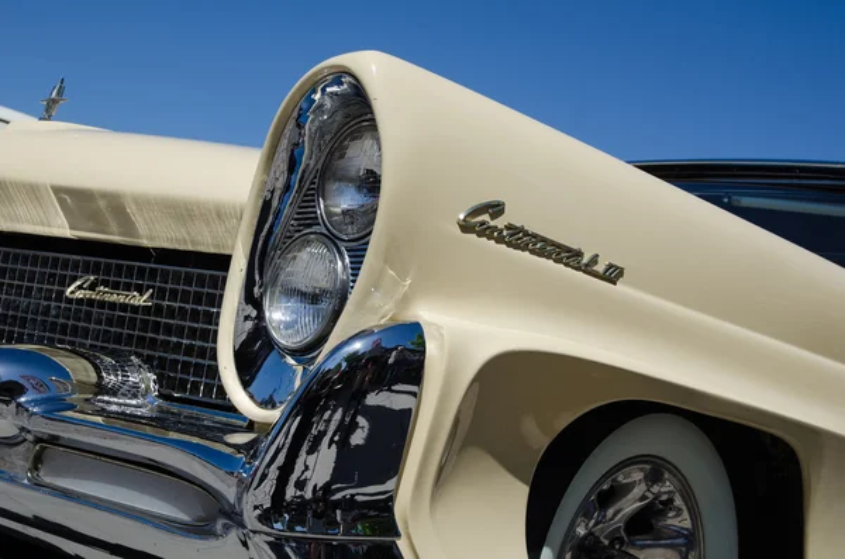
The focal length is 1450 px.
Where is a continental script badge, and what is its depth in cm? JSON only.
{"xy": [534, 242], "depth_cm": 170.6}
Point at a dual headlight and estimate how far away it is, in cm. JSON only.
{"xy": [320, 248], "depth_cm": 175.8}
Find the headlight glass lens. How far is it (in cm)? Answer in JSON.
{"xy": [352, 182], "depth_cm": 175.9}
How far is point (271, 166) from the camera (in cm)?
187.6
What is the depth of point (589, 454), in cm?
171.0
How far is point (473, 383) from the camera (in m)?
1.56
